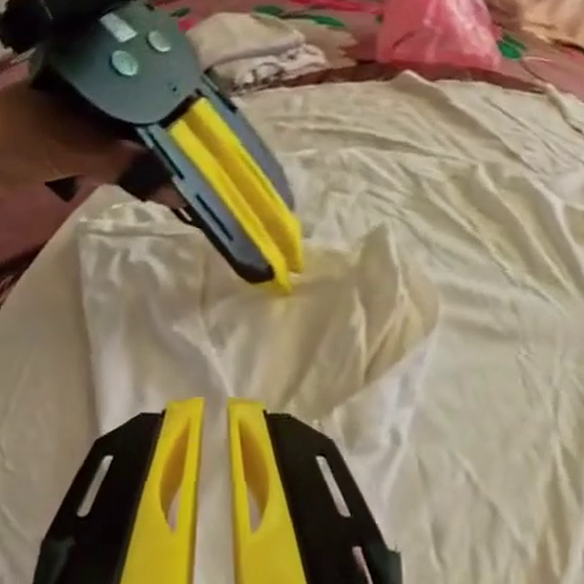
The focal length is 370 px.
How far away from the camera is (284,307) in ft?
0.87

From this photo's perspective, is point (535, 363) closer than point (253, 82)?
Yes

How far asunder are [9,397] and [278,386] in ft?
0.73

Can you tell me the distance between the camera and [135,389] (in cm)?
23.0

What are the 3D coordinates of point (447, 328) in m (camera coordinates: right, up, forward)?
(0.111, -0.021, 0.258)

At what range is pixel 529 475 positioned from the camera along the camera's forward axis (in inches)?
7.85

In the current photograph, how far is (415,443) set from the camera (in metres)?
0.21

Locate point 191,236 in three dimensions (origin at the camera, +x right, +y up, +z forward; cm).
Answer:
(-8.1, 4.8, 30.5)

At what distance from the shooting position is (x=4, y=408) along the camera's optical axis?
9.04 inches

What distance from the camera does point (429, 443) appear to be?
0.21 meters

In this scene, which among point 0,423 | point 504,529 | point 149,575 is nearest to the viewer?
point 149,575

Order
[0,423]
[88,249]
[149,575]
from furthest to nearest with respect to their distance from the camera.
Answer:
1. [88,249]
2. [0,423]
3. [149,575]

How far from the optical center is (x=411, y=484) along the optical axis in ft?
0.65

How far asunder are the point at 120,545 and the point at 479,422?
231 millimetres

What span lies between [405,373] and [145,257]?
217 millimetres

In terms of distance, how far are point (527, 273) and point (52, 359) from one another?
0.40m

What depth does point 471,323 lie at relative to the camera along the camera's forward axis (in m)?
0.26

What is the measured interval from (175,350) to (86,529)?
19.4 centimetres

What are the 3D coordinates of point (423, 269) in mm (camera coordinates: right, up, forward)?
(101, 21, 287)

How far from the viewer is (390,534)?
179 millimetres

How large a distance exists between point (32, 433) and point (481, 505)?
322 mm

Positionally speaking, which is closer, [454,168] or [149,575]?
[149,575]

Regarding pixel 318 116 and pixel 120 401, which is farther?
pixel 318 116
